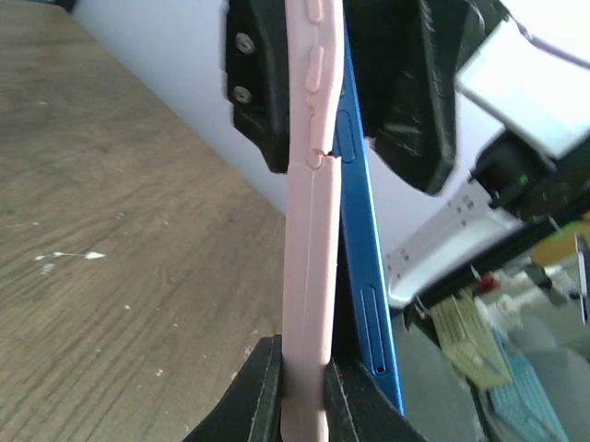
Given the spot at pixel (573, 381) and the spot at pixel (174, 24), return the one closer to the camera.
the spot at pixel (174, 24)
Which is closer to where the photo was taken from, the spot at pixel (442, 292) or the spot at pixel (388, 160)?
the spot at pixel (388, 160)
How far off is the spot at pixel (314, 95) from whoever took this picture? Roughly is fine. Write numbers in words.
seven centimetres
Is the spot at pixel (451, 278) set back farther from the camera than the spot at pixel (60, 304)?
yep
